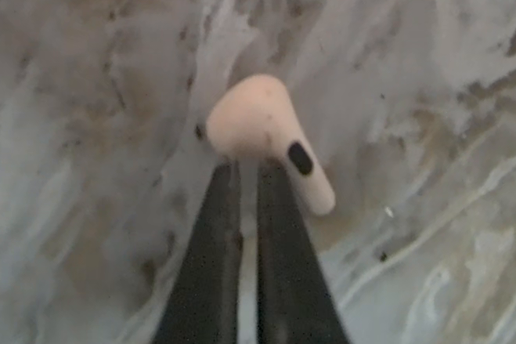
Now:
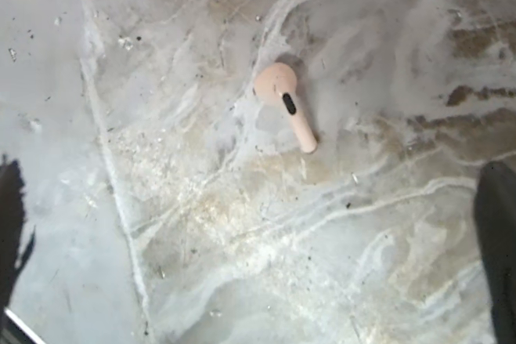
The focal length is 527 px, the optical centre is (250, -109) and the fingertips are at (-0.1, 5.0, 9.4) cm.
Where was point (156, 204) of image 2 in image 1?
out of view
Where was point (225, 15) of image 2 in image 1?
[111, 2]
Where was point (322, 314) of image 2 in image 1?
out of view
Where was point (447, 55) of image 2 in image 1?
out of view
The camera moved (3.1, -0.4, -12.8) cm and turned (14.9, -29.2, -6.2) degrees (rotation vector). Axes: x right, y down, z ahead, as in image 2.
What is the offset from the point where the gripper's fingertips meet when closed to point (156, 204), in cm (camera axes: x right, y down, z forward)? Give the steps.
In image 1: out of view, so can't triangulate
Depth by eye ~ 21.0 cm
Right of the camera ~ -3.7 cm
Down from the camera ~ 11.7 cm
Offset = (right, down, depth) - fingertips = (-3.7, 11.7, 21.0) - (-0.1, 5.0, 9.4) = (-3.6, 6.7, 11.6) cm
Is that point where the fingertips would close? no
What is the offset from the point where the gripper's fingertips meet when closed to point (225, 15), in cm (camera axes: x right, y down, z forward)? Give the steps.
In image 1: (111, 2)
Lens distortion: small
Corrected for the turn = (111, 2) rotated by (-14.9, 29.2, 6.2) degrees = (366, 156)
Shift in x = 366 - 225 = 141 px
Pixels from centre = 366 - 250 = 116 px
Depth = (focal length * move right - pixels from centre * move ahead) / shift = (527 * 3.1 - 116 * (-12.8)) / 141 = (1633.7 - (-1484.8)) / 141 = 3118.5 / 141 = 22.1 cm
Right of the camera ~ -1.0 cm
Down from the camera ~ 4.8 cm
Offset = (right, down, depth) - fingertips = (-1.0, 4.8, 22.1) - (-0.1, 5.0, 9.4) = (-0.9, -0.2, 12.7) cm
Is that point where the fingertips would close? no
